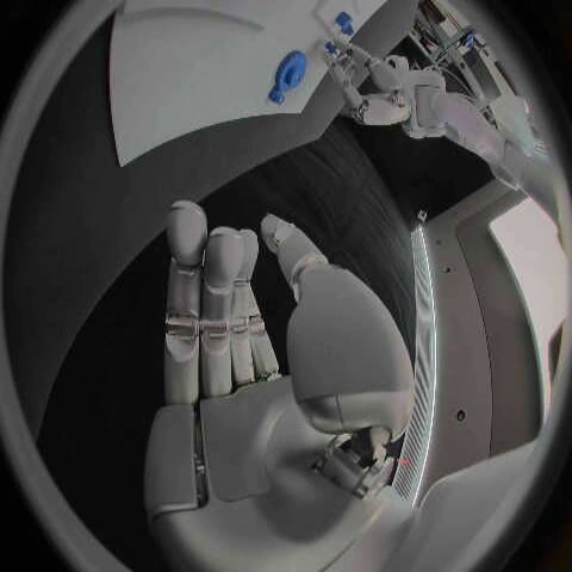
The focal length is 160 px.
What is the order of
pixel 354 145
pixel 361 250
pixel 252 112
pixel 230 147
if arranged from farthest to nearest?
pixel 354 145 → pixel 361 250 → pixel 230 147 → pixel 252 112

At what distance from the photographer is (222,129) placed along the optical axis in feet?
0.657

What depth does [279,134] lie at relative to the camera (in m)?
0.358

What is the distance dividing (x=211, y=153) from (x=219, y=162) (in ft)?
0.138

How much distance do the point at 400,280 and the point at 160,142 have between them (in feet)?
6.811

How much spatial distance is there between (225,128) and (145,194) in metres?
0.149

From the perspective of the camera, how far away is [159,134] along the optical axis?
0.348 feet

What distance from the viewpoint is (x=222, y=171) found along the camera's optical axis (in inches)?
11.48

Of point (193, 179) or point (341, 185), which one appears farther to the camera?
point (341, 185)

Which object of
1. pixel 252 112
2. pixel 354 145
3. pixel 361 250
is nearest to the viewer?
pixel 252 112

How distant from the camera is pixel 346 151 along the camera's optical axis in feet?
5.235

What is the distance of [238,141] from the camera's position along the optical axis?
0.258 metres

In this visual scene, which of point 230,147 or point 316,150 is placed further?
point 316,150

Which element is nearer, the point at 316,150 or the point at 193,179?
the point at 193,179

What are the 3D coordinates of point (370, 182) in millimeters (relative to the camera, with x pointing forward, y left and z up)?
(1769, -1161, 1085)

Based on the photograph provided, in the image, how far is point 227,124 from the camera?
0.199 m

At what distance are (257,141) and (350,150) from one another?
2050 mm

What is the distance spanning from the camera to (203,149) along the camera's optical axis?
0.199 meters

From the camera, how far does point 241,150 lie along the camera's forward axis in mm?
291

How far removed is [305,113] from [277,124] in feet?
0.446

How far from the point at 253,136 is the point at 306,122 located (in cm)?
26.9

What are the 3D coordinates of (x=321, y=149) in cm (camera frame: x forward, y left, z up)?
(125.5, -36.1, 100.6)

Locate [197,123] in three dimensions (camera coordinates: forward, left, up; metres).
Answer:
(0.141, 0.104, 0.159)
